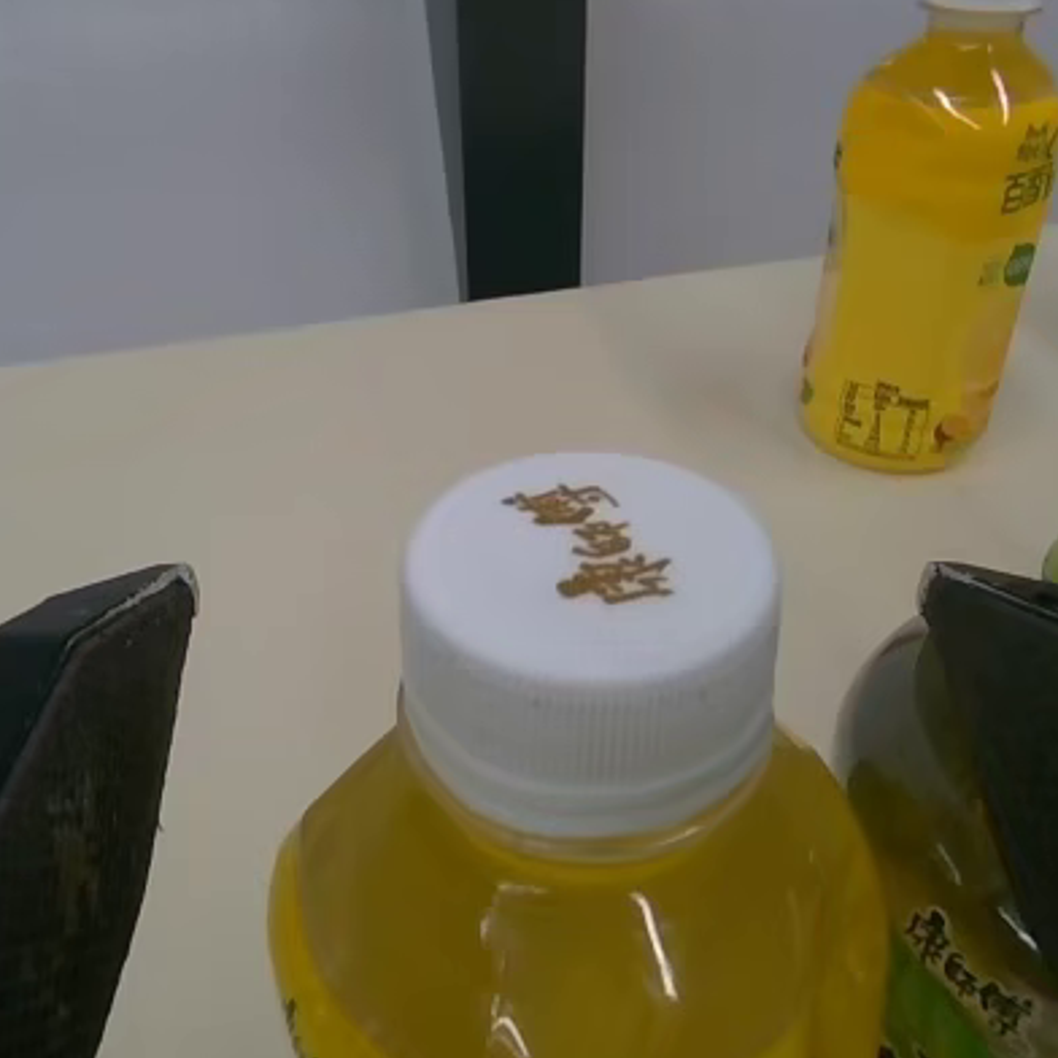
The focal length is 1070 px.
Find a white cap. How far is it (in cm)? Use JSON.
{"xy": [592, 597], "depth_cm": 7.6}
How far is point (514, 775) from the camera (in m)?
0.076
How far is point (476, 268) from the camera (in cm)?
62.1
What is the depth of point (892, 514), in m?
0.344
